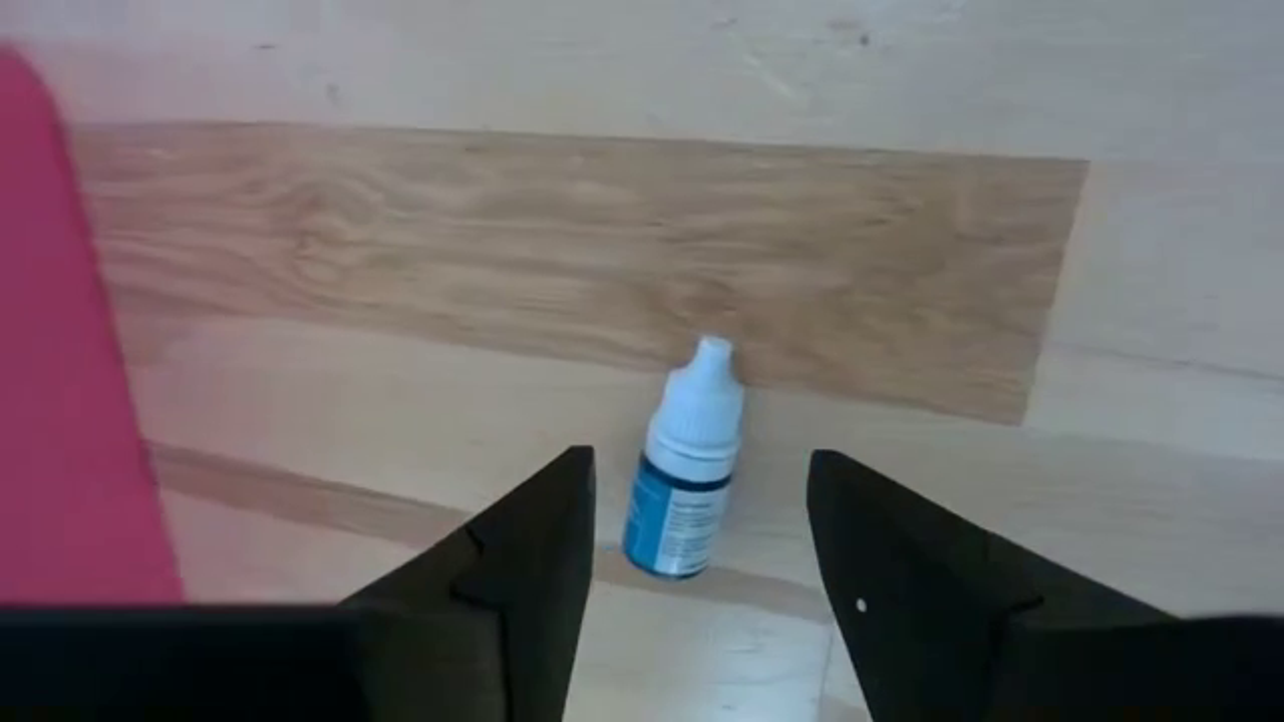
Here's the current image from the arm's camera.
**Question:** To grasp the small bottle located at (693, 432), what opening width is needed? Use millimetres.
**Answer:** Approximately 17 mm

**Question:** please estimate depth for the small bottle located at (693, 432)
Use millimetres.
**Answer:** Approximately 122 mm

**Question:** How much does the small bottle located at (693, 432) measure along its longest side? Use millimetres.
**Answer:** Approximately 48 mm

